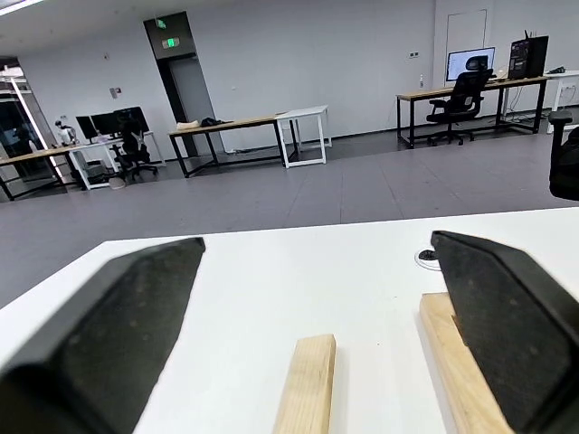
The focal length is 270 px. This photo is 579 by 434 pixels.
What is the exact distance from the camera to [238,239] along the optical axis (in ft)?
1.808

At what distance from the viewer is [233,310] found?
0.369 m

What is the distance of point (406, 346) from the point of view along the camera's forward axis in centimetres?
28.2

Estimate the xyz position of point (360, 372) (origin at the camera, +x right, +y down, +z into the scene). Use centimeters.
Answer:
(5.5, 13.5, 26.3)

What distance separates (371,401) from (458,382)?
7.2 centimetres

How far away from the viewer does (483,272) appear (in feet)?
0.230

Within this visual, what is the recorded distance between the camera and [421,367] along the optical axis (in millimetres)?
260

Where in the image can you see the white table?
(263,280)

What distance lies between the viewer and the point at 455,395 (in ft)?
0.704

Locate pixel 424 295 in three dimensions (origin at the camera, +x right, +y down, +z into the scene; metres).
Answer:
(0.141, 0.074, 0.317)

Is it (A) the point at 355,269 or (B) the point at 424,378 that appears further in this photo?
(A) the point at 355,269

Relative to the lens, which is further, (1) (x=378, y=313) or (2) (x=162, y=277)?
(1) (x=378, y=313)

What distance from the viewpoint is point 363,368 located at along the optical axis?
10.48 inches

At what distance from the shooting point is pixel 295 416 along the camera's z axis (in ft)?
0.753

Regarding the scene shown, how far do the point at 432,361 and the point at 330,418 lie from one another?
0.113 meters

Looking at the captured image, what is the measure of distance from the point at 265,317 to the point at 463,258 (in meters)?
0.305

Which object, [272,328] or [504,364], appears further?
[272,328]

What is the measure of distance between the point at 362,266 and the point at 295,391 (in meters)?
0.214
